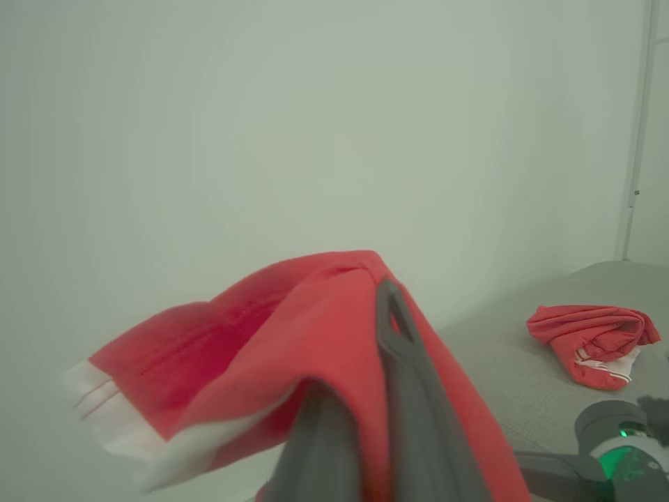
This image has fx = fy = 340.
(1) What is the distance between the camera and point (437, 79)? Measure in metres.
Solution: 0.728 metres.
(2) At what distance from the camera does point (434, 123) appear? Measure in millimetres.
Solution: 752 millimetres.
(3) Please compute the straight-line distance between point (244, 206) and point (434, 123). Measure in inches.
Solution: 18.1 inches.
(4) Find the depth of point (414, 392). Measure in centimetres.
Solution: 6.7 centimetres.
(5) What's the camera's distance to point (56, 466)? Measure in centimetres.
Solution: 51.0 centimetres.
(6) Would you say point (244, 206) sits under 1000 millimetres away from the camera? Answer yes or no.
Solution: Yes.
